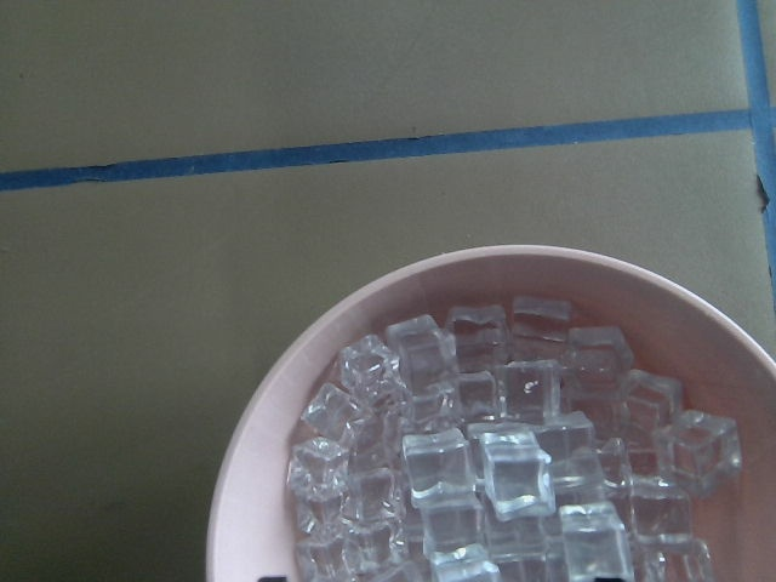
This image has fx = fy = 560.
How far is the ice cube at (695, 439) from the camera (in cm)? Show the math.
True size ≈ 3.2 cm
Edge pixels: (690, 410), (707, 495)
Apparent size = √((707 − 690)² + (495 − 410)²) = 87 px
Distance from the camera = focal length × true size / apparent size = 560 × 3.2 / 87 = 20.6 cm
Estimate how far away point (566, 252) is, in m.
0.182
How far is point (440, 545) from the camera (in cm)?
21.9
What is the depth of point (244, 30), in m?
0.300
